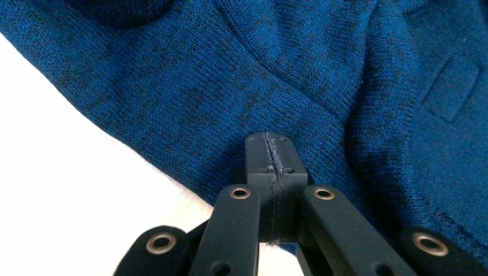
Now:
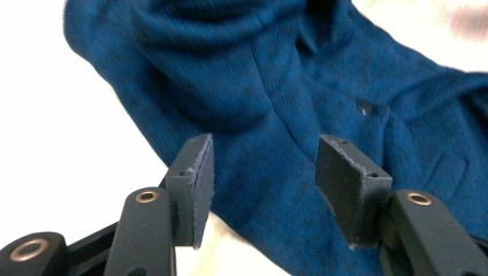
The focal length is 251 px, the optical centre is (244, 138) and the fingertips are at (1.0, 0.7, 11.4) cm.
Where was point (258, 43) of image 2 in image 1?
out of view
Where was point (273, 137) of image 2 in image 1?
[199, 25]
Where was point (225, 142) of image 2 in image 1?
[131, 38]
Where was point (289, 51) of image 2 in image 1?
out of view
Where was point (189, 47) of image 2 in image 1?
out of view
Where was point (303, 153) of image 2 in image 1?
[249, 53]
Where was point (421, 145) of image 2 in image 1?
[421, 49]
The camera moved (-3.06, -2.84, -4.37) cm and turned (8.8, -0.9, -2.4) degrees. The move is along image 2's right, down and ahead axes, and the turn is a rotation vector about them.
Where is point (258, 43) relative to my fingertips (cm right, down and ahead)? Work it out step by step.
Match in image 1: out of view, so can't triangulate
Depth by eye ≈ 14.7 cm
Right of the camera = (x − centre x) × depth / focal length = (258 − 244) × 14.7 / 251 = 0.8 cm
Down from the camera = (y − centre y) × depth / focal length = (43 − 138) × 14.7 / 251 = -5.6 cm
From the fingertips = (right, down, depth) − fingertips = (0.8, -5.6, 14.7) − (1.0, 0.7, 11.4) = (-0.2, -6.3, 3.3) cm
Would closing now pinch that exact spot? no
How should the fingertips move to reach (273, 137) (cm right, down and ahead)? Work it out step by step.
Match in image 1: (199, 25)
Lens distortion: small
With the camera's turn undone = (199, 25) rotated by (-8.8, 0.9, 2.4) degrees = (209, 67)
Disparity in y = 67 − 137 = -70 px
Pixels from centre = 67 − 138 = -71 px
Depth = (focal length × move down − pixels from centre × move ahead) / disparity = (251 × (-2.84) − (-71) × (-4.37)) / (-70) = (-712.84 − 310.27) / (-70) = -1023.11 / (-70) = 14.6 cm
Right of the camera = (x − centre x) × depth / focal length = (273 − 244) × 14.6 / 251 = 1.7 cm
Down from the camera = (y − centre y) × depth / focal length = (137 − 138) × 14.6 / 251 = -0.1 cm
From the fingertips = (right, down, depth) − fingertips = (1.7, -0.1, 14.6) − (1.0, 0.7, 11.4) = (0.7, -0.8, 3.2) cm
Would closing now pinch that exact spot? no
